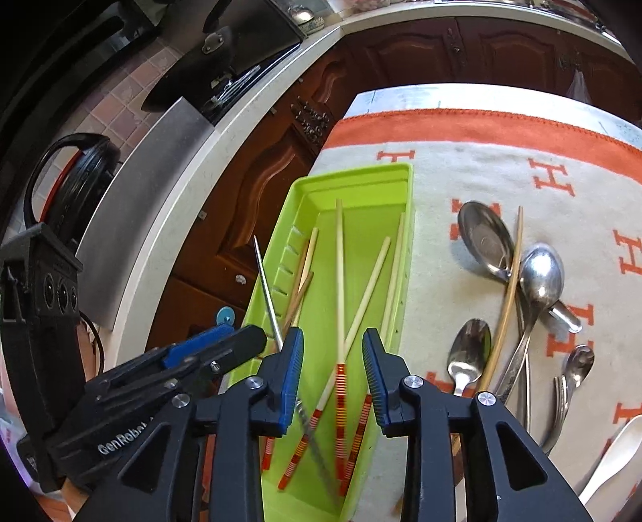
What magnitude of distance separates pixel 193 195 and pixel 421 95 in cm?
36.3

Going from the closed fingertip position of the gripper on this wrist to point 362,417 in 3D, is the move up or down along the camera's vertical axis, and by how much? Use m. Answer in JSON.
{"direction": "down", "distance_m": 0.066}

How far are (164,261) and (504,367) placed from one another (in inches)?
14.02

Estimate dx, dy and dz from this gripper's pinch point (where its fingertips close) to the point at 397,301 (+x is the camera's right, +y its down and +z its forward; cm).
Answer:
(3.8, -2.2, 1.3)

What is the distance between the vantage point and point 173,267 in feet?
0.921

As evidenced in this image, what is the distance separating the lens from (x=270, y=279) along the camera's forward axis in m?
0.206

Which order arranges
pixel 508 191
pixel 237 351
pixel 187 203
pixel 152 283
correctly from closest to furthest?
pixel 237 351 → pixel 508 191 → pixel 152 283 → pixel 187 203

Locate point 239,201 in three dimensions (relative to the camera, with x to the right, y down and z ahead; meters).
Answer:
(-0.150, -0.122, 0.368)

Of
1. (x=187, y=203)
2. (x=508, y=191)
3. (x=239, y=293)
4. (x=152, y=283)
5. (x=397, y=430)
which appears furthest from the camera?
(x=239, y=293)

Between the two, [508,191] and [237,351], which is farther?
[508,191]

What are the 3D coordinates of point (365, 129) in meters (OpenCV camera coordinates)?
(0.046, -0.202, 0.294)

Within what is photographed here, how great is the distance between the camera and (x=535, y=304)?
12.7cm

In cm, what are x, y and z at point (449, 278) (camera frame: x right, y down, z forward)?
(9.0, 0.2, 17.5)

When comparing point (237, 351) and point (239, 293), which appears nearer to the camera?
point (237, 351)

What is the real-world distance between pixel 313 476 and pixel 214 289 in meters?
0.292

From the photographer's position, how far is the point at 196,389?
0.309ft

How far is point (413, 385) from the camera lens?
78 millimetres

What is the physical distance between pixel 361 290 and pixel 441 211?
10.1 cm

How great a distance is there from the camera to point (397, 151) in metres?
0.251

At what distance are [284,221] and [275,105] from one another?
314 millimetres

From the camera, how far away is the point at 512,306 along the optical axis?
0.143 metres

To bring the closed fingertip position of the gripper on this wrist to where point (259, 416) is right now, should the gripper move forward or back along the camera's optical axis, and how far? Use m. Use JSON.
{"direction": "back", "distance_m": 0.064}

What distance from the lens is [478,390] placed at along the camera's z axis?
0.420 ft

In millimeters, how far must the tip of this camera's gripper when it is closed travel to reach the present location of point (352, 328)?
62

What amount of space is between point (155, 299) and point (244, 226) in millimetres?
196

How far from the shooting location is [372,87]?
66.6cm

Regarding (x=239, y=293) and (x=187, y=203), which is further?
(x=239, y=293)
